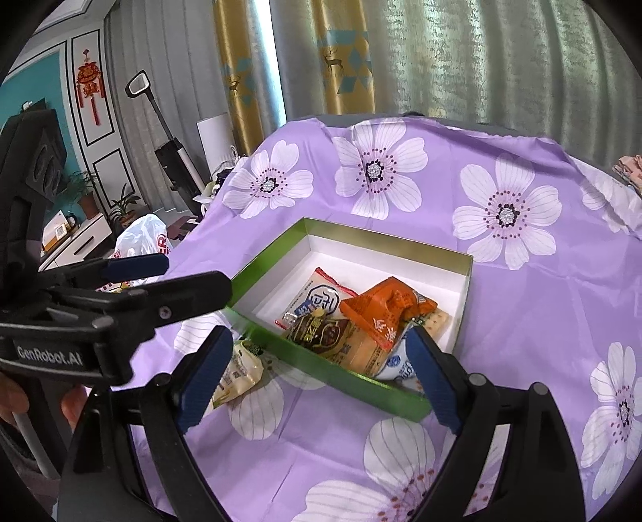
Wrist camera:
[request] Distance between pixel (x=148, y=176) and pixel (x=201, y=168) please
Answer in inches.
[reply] Just about 35.2 inches.
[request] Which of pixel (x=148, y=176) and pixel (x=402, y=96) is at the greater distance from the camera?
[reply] Pixel (x=148, y=176) lies farther out.
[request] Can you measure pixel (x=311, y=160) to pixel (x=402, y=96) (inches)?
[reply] Around 19.0 inches, point to point.
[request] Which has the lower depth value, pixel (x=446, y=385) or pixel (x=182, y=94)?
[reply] Should be pixel (x=446, y=385).
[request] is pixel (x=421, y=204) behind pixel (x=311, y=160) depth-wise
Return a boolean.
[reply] False
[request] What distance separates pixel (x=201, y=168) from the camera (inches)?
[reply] It's 53.4 inches away.
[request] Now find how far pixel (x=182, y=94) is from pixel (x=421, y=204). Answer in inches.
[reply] Close to 58.8 inches.
